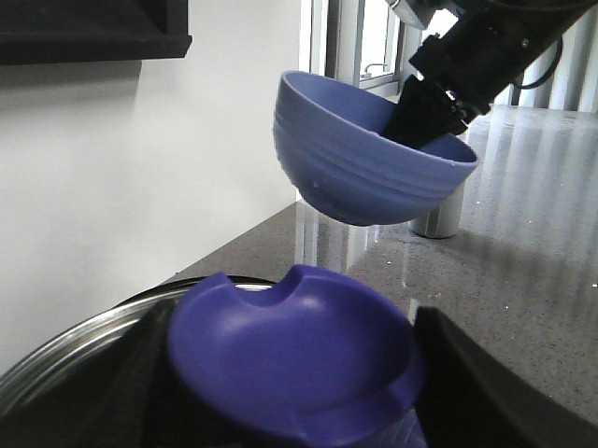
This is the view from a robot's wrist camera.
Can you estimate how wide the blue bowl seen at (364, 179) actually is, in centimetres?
12.9 cm
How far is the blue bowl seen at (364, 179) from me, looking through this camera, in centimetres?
28.9 cm
